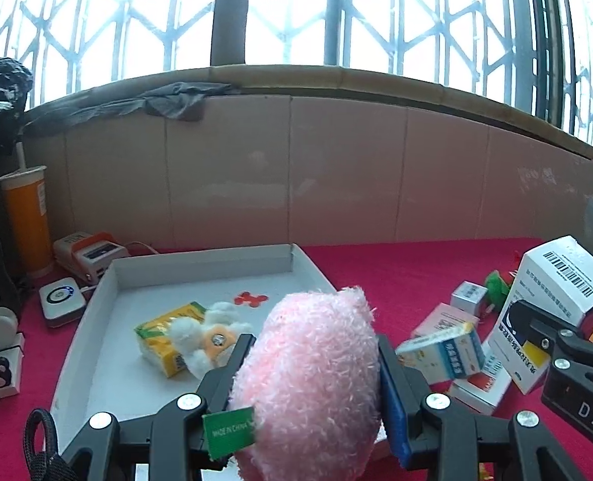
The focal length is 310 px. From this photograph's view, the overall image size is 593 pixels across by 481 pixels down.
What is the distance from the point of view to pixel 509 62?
0.677m

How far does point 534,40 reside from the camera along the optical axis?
1.920 feet

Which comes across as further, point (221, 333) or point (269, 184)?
point (269, 184)

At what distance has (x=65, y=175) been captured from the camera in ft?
1.390

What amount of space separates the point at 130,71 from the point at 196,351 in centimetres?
69.1

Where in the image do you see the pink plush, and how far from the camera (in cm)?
(309, 390), 7.4 cm

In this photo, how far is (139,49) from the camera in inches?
22.11

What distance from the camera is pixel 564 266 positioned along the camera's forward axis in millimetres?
117

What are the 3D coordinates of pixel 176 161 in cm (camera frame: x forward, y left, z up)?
(45.5, 19.1, 12.8)

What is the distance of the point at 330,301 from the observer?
0.105m

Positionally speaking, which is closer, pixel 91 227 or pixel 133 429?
pixel 133 429

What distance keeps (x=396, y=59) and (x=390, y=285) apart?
1.917 feet

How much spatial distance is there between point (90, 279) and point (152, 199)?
0.172 m

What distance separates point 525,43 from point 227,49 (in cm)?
87.2

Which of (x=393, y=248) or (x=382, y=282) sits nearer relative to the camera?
(x=382, y=282)

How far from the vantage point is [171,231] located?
492 millimetres

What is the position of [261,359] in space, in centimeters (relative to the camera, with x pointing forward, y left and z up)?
(8.5, 1.1, -3.4)

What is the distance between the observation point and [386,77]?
487 millimetres

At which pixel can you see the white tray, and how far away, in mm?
[104,325], 287 mm
